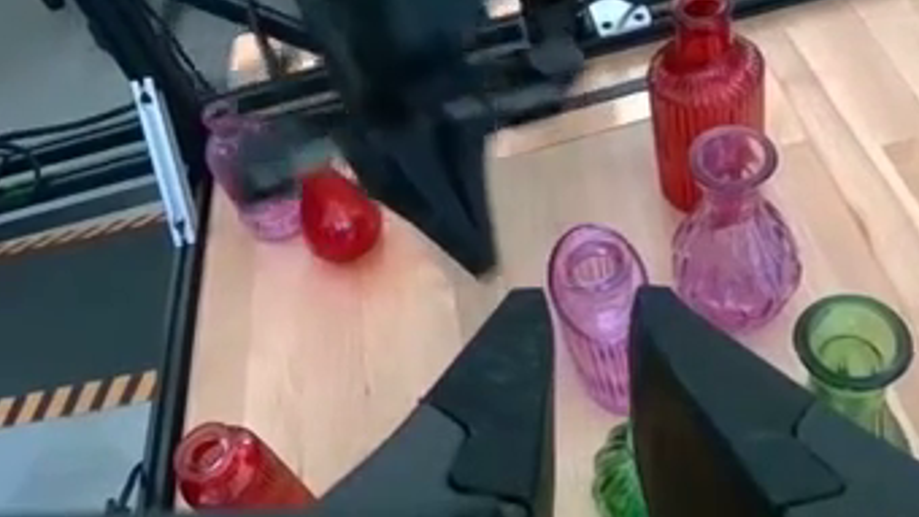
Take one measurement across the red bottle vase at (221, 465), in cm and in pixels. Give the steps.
Physical size ≈ 6.2 cm
Edge pixels: (174, 465), (285, 465)
Apparent size = 285 - 174 = 111 px
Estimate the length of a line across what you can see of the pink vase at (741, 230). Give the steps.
Physical size ≈ 4.9 cm
Edge pixels: (679, 230), (787, 230)
Apparent size = 787 - 679 = 108 px
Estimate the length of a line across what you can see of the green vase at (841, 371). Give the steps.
Physical size ≈ 2.8 cm
Edge pixels: (808, 371), (900, 373)
Apparent size = √((900 - 808)² + (373 - 371)²) = 92 px
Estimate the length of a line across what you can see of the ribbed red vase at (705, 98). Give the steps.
Physical size ≈ 5.7 cm
Edge pixels: (650, 98), (763, 98)
Apparent size = 763 - 650 = 113 px
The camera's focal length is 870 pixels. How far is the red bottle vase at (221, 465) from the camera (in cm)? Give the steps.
Distance = focal length × physical size / apparent size = 870 × 6.2 / 111 = 48.6 cm
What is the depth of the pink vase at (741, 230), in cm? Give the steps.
Distance = focal length × physical size / apparent size = 870 × 4.9 / 108 = 39.5 cm
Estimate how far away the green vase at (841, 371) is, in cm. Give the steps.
Distance = focal length × physical size / apparent size = 870 × 2.8 / 92 = 26.5 cm
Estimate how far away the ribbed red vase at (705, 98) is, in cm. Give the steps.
Distance = focal length × physical size / apparent size = 870 × 5.7 / 113 = 43.9 cm
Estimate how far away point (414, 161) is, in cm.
39.3
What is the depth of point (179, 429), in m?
0.655
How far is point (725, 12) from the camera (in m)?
0.422
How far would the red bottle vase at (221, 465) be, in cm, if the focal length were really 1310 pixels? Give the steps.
Distance = focal length × physical size / apparent size = 1310 × 6.2 / 111 = 73.2 cm
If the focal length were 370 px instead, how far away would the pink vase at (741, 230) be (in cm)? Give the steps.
Distance = focal length × physical size / apparent size = 370 × 4.9 / 108 = 16.8 cm
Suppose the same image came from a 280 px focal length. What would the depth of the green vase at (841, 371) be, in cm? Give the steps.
Distance = focal length × physical size / apparent size = 280 × 2.8 / 92 = 8.5 cm
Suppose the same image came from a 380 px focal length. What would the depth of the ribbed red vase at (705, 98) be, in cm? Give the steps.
Distance = focal length × physical size / apparent size = 380 × 5.7 / 113 = 19.2 cm
